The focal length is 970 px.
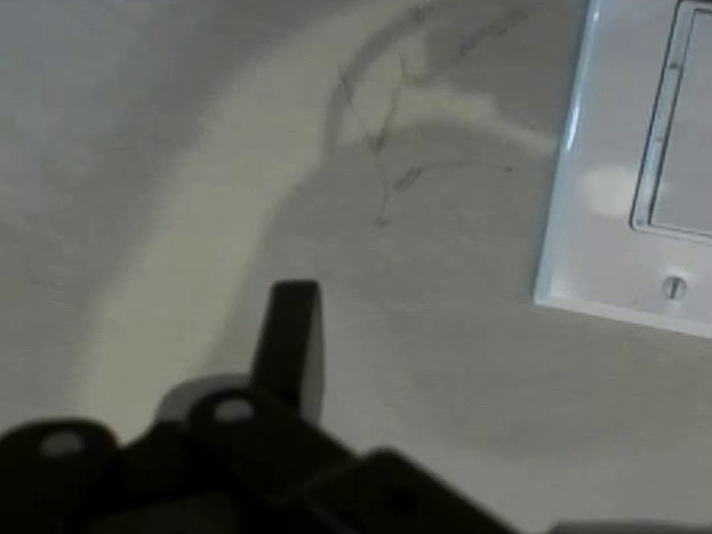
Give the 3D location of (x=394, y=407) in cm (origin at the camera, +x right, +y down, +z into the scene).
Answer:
(1.3, 4.5, 31.1)

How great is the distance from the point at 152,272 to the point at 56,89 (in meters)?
0.06

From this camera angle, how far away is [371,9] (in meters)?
0.28

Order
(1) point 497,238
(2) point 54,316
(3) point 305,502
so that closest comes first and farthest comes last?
(3) point 305,502 < (1) point 497,238 < (2) point 54,316

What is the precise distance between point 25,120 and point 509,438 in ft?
0.59

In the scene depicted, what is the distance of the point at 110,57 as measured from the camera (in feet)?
0.97

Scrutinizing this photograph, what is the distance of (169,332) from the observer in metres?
0.32

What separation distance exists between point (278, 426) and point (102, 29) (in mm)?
213

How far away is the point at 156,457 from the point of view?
11.6 centimetres

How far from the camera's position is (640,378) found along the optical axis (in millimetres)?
293

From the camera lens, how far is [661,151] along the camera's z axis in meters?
0.27

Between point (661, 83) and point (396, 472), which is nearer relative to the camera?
point (396, 472)

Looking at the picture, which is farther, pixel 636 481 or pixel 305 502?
pixel 636 481

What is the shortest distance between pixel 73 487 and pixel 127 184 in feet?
0.70

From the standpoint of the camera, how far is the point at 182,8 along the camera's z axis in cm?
28.9

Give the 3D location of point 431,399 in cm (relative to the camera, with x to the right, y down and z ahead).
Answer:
(2.4, 4.2, 30.8)

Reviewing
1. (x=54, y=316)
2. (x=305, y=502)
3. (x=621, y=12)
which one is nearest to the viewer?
(x=305, y=502)

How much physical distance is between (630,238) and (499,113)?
5.3cm

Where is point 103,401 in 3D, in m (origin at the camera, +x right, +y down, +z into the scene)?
(-0.083, 0.044, 0.329)

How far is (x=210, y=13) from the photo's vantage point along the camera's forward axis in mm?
288

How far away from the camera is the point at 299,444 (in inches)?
4.33

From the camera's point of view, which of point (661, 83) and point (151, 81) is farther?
point (151, 81)

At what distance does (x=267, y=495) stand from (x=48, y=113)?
233mm
